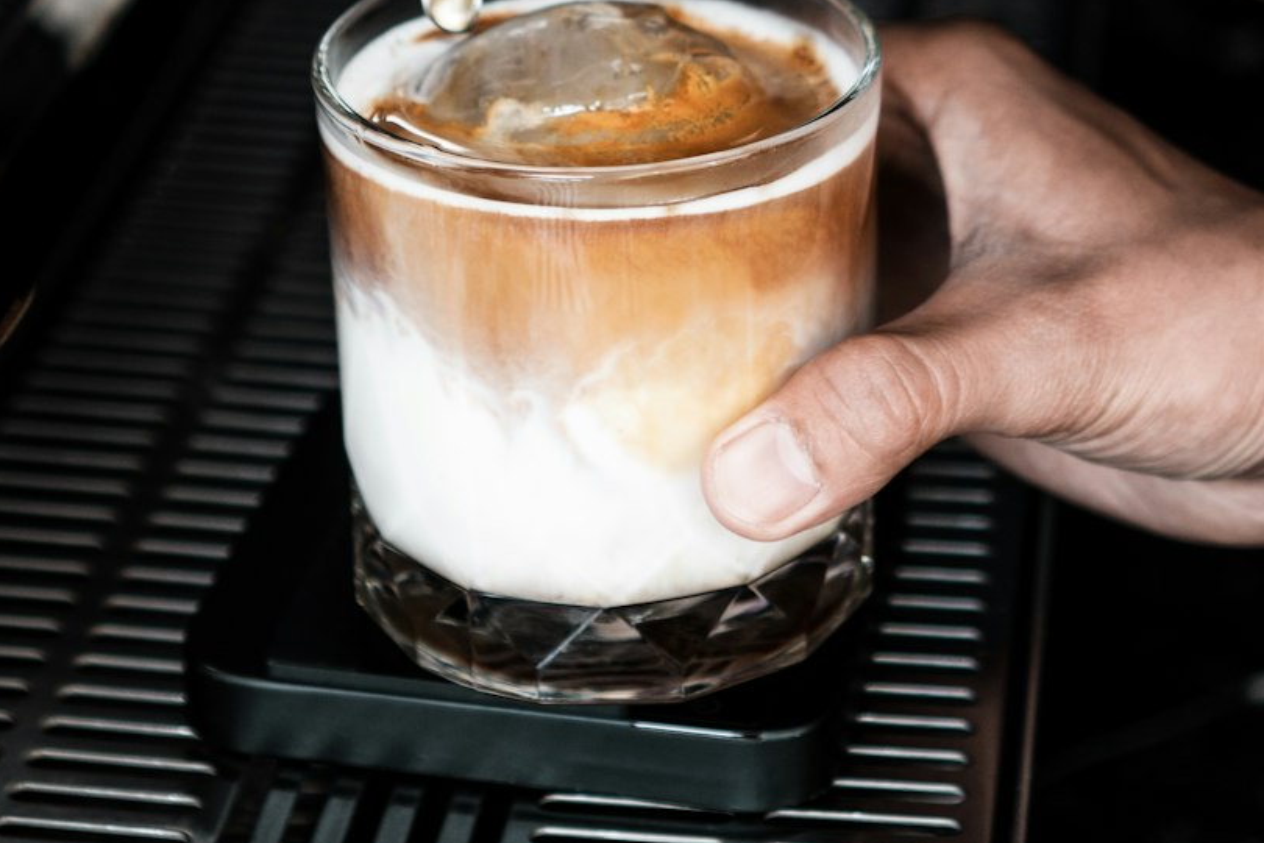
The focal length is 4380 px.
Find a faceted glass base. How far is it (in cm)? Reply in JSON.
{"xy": [610, 636], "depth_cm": 66.7}
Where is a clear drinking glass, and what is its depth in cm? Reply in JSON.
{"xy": [592, 353], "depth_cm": 64.6}
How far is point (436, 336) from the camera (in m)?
0.655
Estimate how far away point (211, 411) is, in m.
0.773
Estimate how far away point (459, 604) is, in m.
0.673
